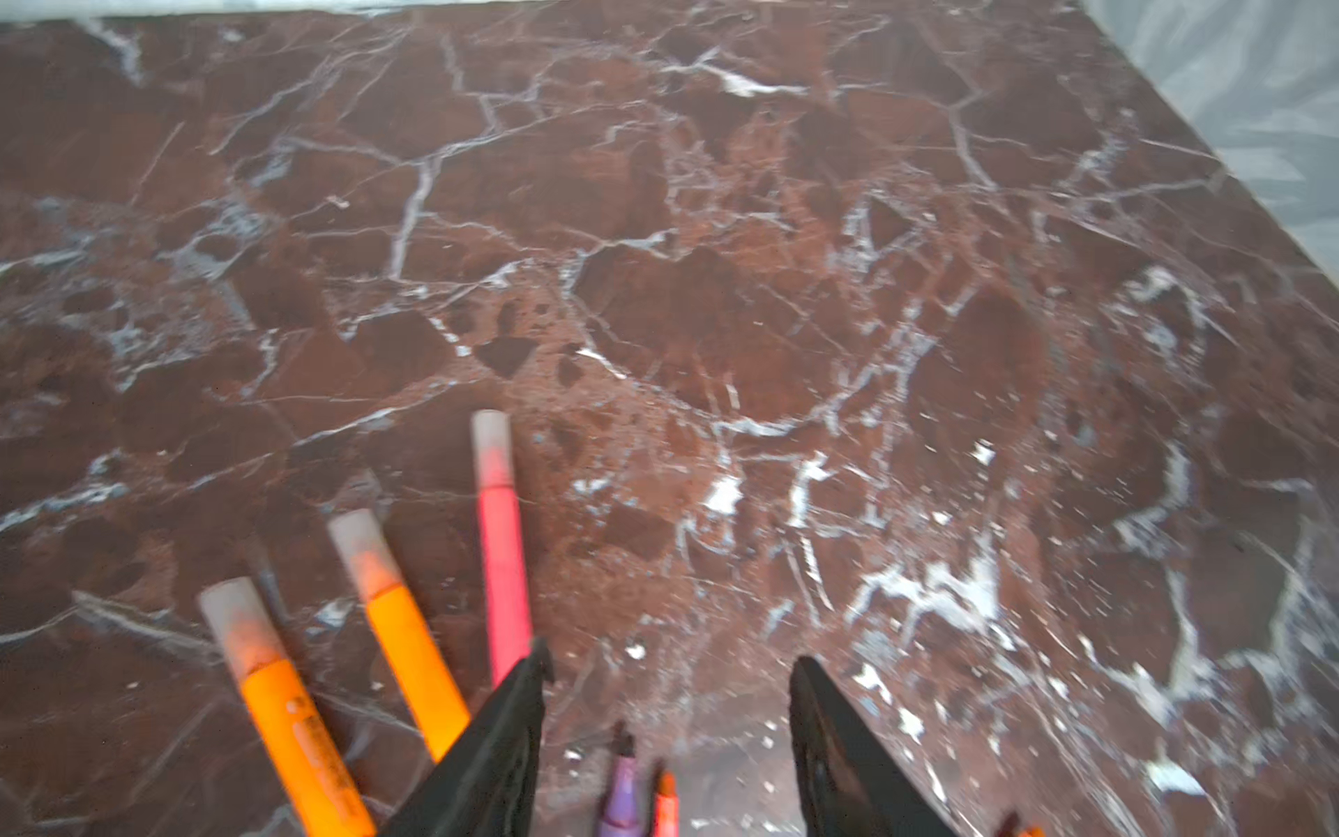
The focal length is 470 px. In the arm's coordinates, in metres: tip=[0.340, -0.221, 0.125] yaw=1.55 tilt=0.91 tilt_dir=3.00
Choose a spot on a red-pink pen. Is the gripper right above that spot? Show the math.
Red-pink pen: at (499, 513)
Going straight down, the gripper lands at: (619, 667)
Gap right in the picture: about -0.054 m
Gap up in the picture: about 0.056 m
Picture right, in the arm's axes = (cos(yaw), sin(yaw)) = (cos(1.55), sin(1.55)) = (0.021, 1.000)
Picture up, in the arm's axes = (-sin(yaw), cos(yaw)) = (-1.000, 0.021)
Move = gap right * picture right + gap up * picture up = -0.054 * (0.021, 1.000) + 0.056 * (-1.000, 0.021) = (-0.057, -0.053) m
Goal = tip + move = (0.340, -0.221) + (-0.057, -0.053) = (0.283, -0.274) m
Length of the move = sqrt((-0.057)^2 + (-0.053)^2) = 0.078 m
Lined up (within 0.02 m)? 0.078 >= 0.02, so no
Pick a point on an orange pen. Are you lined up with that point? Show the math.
Orange pen: at (309, 765)
Going straight down, the gripper lands at: (619, 667)
Gap right in the picture: about -0.107 m
Gap up in the picture: about -0.026 m
Picture right, in the arm's axes = (cos(yaw), sin(yaw)) = (cos(1.55), sin(1.55)) = (0.021, 1.000)
Picture up, in the arm's axes = (-sin(yaw), cos(yaw)) = (-1.000, 0.021)
Move = gap right * picture right + gap up * picture up = -0.107 * (0.021, 1.000) + (-0.026) * (-1.000, 0.021) = (0.024, -0.108) m
Goal = tip + move = (0.340, -0.221) + (0.024, -0.108) = (0.364, -0.329) m
Length of the move = sqrt(0.024^2 + (-0.108)^2) = 0.111 m
Lined up (within 0.02 m)? 0.111 >= 0.02, so no
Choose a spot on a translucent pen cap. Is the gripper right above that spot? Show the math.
Translucent pen cap: at (230, 602)
Going straight down, the gripper lands at: (619, 667)
Gap right in the picture: about -0.146 m
Gap up in the picture: about 0.022 m
Picture right, in the arm's axes = (cos(yaw), sin(yaw)) = (cos(1.55), sin(1.55)) = (0.021, 1.000)
Picture up, in the arm's axes = (-sin(yaw), cos(yaw)) = (-1.000, 0.021)
Move = gap right * picture right + gap up * picture up = -0.146 * (0.021, 1.000) + 0.022 * (-1.000, 0.021) = (-0.025, -0.146) m
Goal = tip + move = (0.340, -0.221) + (-0.025, -0.146) = (0.315, -0.367) m
Length of the move = sqrt((-0.025)^2 + (-0.146)^2) = 0.148 m
Lined up (within 0.02 m)? 0.148 >= 0.02, so no
